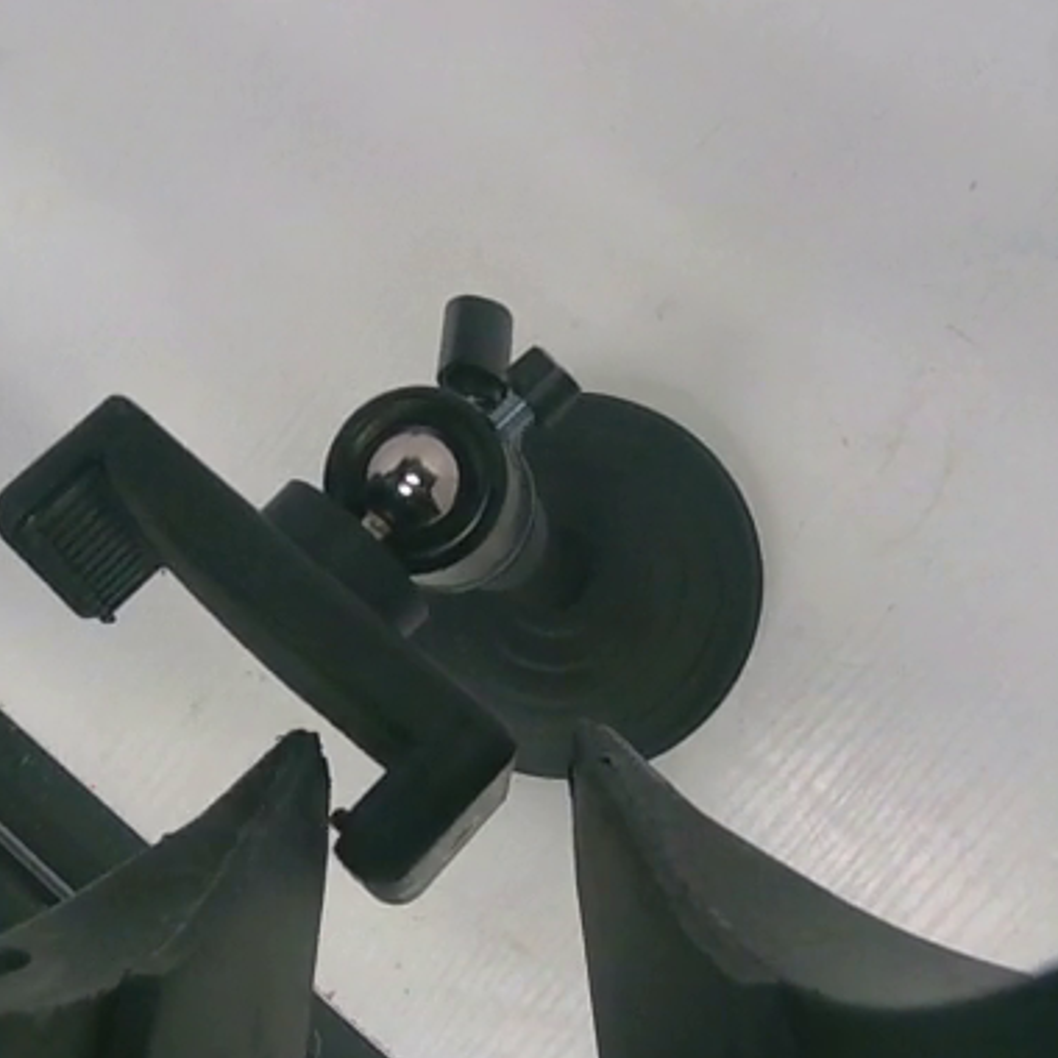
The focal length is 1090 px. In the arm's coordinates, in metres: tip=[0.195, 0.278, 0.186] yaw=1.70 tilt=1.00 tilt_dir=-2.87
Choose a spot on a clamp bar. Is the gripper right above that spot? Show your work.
Clamp bar: pixel (246, 591)
Going straight down, the gripper lands at: (447, 747)
Gap right in the picture ≈ -0.021 m
Gap up in the picture ≈ 0.020 m
Picture right, in the arm's axes = (cos(yaw), sin(yaw)) = (cos(1.70), sin(1.70)) = (-0.129, 0.992)
Picture up, in the arm's axes = (-sin(yaw), cos(yaw)) = (-0.992, -0.129)
Move = gap right × picture right + gap up × picture up = -0.021 × (-0.129, 0.992) + 0.020 × (-0.992, -0.129) = (-0.017, -0.023) m
Goal = tip + move = (0.195, 0.278) + (-0.017, -0.023) = (0.178, 0.255) m
Length of the move = √((-0.017)² + (-0.023)²) = 0.029 m
Lined up (within 0.02 m)? 0.029 ≥ 0.02, so no
